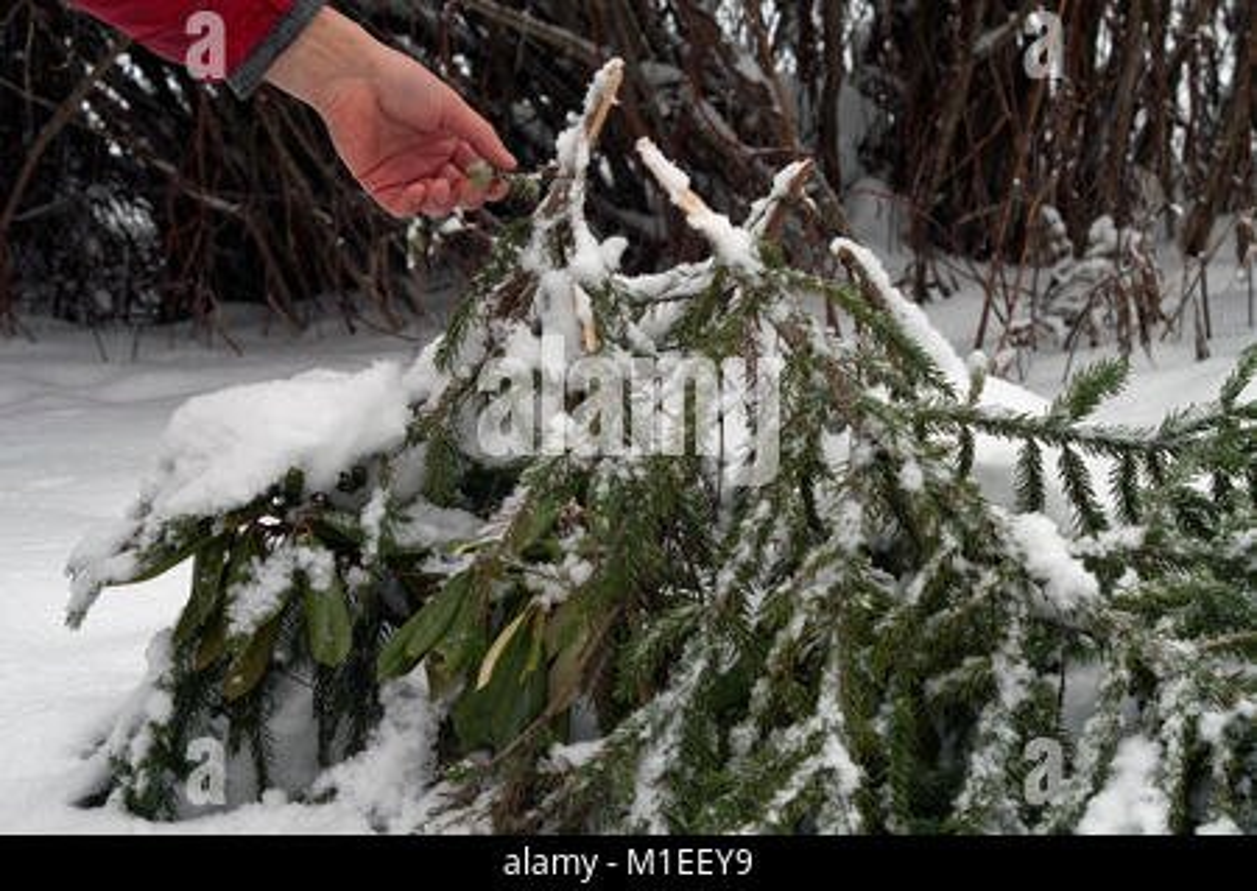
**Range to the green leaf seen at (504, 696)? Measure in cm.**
About 165.0 cm

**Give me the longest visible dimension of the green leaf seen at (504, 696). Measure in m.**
About 0.130 m

